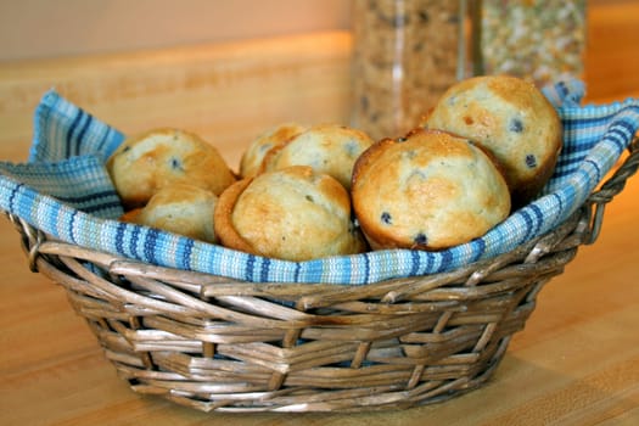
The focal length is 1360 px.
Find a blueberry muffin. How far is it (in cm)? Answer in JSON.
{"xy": [427, 191], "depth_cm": 63.0}
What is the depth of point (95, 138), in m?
0.837
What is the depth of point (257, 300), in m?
0.595
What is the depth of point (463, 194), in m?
0.631
